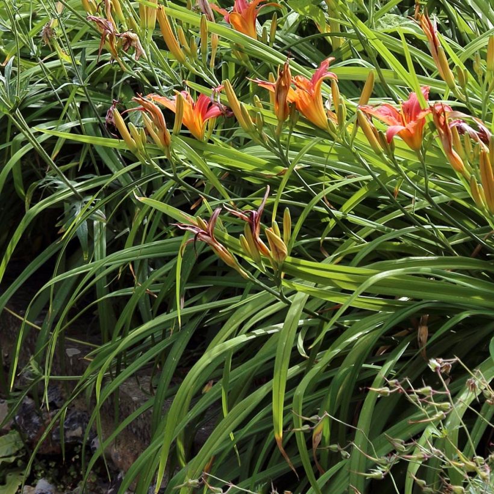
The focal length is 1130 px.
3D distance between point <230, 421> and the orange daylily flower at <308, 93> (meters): 0.4
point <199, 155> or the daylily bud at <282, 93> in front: daylily bud at <282, 93>
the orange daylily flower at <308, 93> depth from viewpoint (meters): 1.4
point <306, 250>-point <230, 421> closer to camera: point <230, 421>
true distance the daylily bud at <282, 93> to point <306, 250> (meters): 0.5
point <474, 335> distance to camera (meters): 1.5
